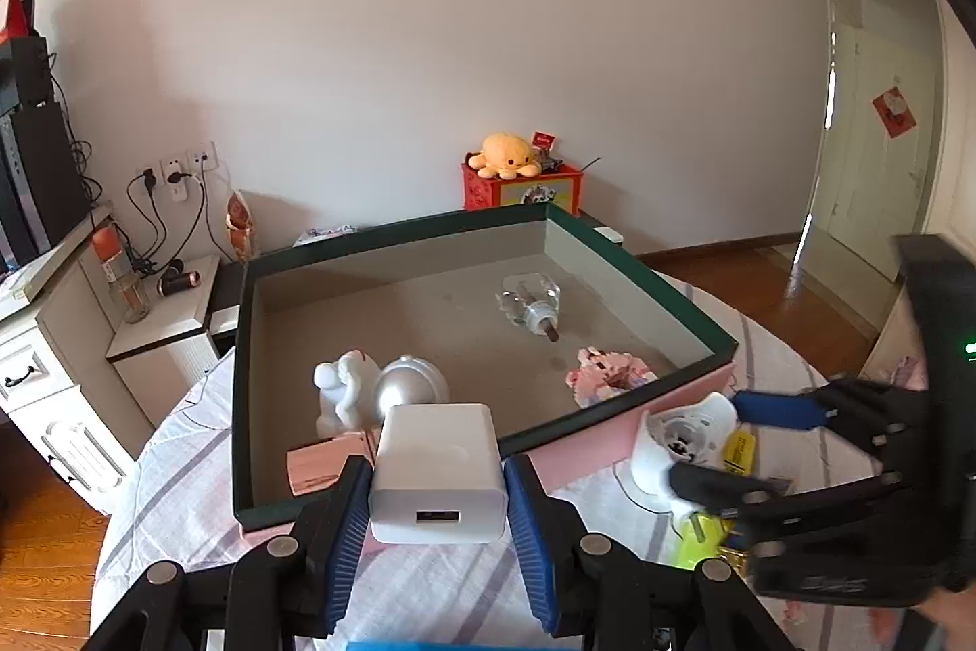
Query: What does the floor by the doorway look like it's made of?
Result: It looks like it's made of reddish-brown wood planks.
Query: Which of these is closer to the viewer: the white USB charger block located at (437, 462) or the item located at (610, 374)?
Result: the white USB charger block
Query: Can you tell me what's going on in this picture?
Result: A gripper with blue-padded jaws holds a white USB charger over a cloth-covered table, near an open box with a dark green rim that has a few small items inside, in a room with white cabinets and a plush octopus against the wall.
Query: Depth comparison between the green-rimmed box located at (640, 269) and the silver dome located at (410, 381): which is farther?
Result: the green-rimmed box
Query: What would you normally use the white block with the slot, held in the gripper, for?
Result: Charging devices over USB
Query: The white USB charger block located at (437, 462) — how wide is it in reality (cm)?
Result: 3.4 cm
